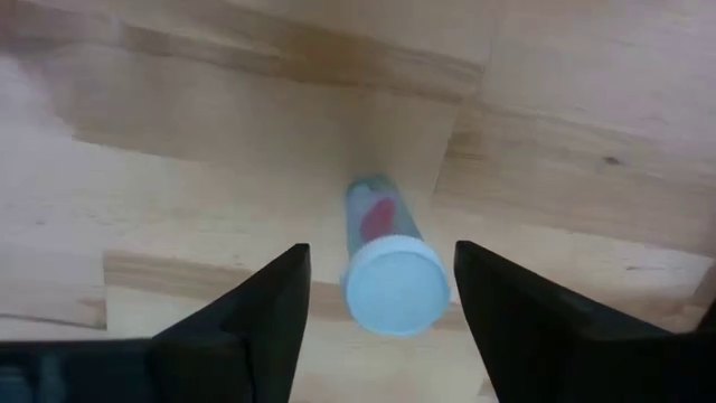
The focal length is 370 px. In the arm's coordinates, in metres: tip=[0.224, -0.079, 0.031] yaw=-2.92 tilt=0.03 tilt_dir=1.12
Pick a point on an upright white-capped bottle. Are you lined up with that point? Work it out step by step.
Upright white-capped bottle: pixel (387, 269)
Spot straight below the gripper: (391, 262)
Offset right in the image ≈ -0.003 m
Offset up in the image ≈ 0.010 m
Image right, in the arm's axes = (cos(yaw), sin(yaw)) = (cos(-2.92), sin(-2.92)) = (-0.976, -0.220)
Image up, in the arm's axes = (-sin(yaw), cos(yaw)) = (0.220, -0.976)
Move = offset right × image right + offset up × image up = -0.003 × (-0.976, -0.220) + 0.010 × (0.220, -0.976) = (0.005, -0.009) m
Target = tip + move = (0.224, -0.079) + (0.005, -0.009) = (0.229, -0.088) m
Length of the move = √(0.005² + (-0.009)²) = 0.010 m
Lined up (within 0.02 m)? 0.010 < 0.02, so yes
